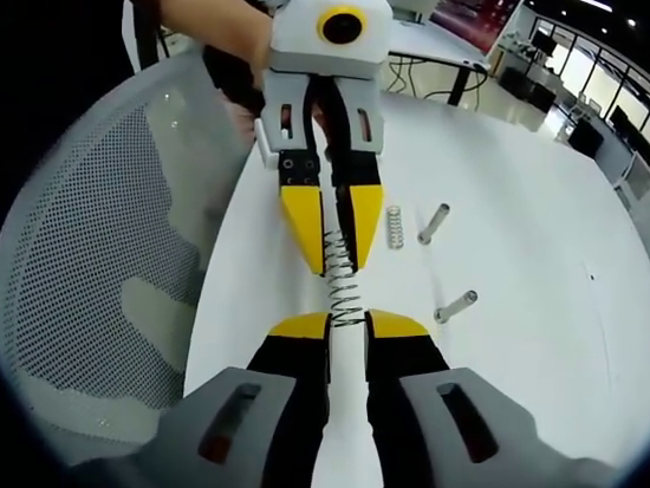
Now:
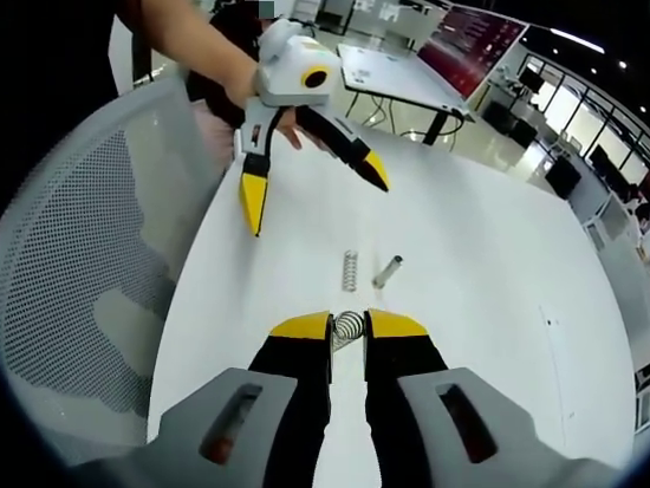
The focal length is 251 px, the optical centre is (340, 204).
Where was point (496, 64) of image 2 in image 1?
[509, 21]
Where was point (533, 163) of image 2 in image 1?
[555, 128]
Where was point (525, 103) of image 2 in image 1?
[540, 67]
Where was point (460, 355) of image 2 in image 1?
[514, 310]
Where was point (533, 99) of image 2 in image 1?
[548, 63]
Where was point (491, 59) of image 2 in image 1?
[504, 13]
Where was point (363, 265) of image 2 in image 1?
[407, 220]
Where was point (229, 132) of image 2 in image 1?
[250, 119]
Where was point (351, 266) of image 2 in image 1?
[395, 222]
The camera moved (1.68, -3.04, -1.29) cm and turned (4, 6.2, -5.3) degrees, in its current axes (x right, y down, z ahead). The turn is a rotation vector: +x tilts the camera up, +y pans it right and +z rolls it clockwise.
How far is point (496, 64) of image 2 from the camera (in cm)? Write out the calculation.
Same point in image 1: (509, 21)
Lens distortion: too large to triangulate
Estimated depth ≈ 34.8 cm
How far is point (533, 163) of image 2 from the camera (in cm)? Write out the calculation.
Same point in image 1: (555, 128)
Lens distortion: too large to triangulate
Estimated depth ≈ 345.6 cm
